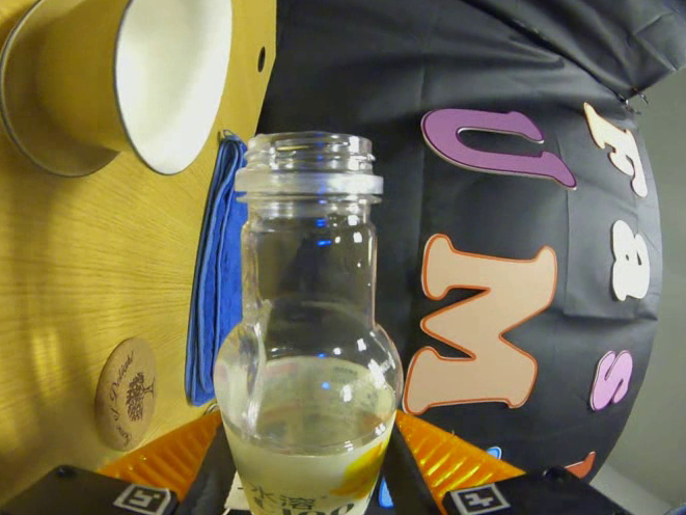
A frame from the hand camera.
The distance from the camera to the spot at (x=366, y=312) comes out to 98 mm.
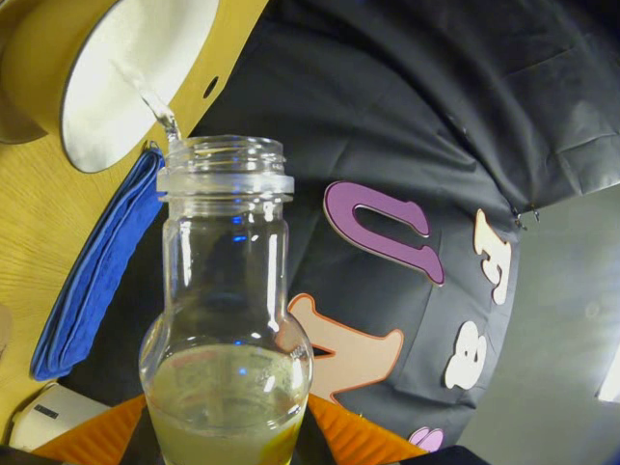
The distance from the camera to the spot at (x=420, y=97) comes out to 838 mm.
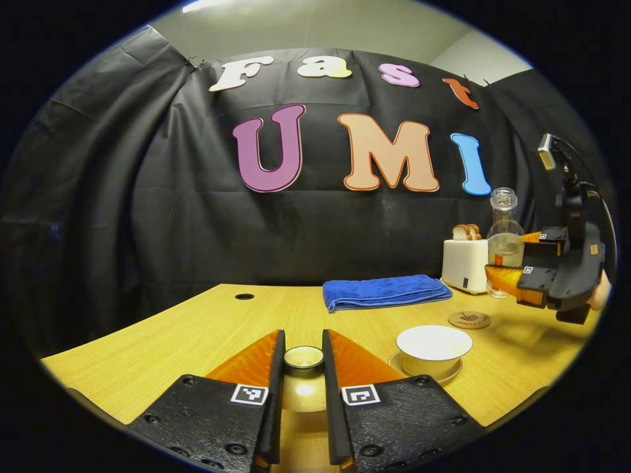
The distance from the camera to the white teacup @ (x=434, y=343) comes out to 165 mm.
